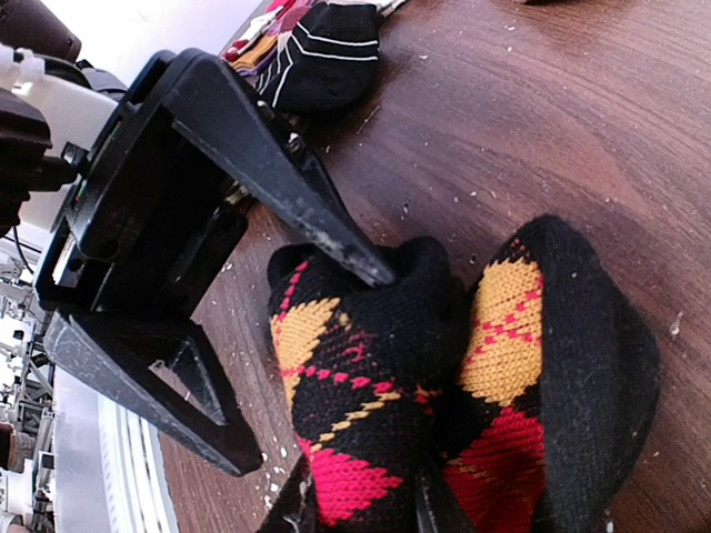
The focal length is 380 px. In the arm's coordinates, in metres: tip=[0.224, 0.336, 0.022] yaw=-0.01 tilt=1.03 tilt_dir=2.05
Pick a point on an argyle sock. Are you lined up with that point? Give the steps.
Argyle sock: at (561, 393)
Where the gripper would land if lowered vertically: (406, 461)
Offset right in the image ≈ 0.055 m
Offset up in the image ≈ 0.014 m
Image right, in the arm's axes = (cos(yaw), sin(yaw)) = (cos(-0.01), sin(-0.01)) = (1.000, -0.010)
Image up, in the arm's axes = (-sin(yaw), cos(yaw)) = (0.010, 1.000)
Move = offset right × image right + offset up × image up = 0.055 × (1.000, -0.010) + 0.014 × (0.010, 1.000) = (0.055, 0.013) m
Goal = tip + move = (0.224, 0.336) + (0.055, 0.013) = (0.279, 0.349) m
Distance to move = √(0.055² + 0.013²) = 0.057 m
Lined up (within 0.02 m)? 0.057 ≥ 0.02, so no
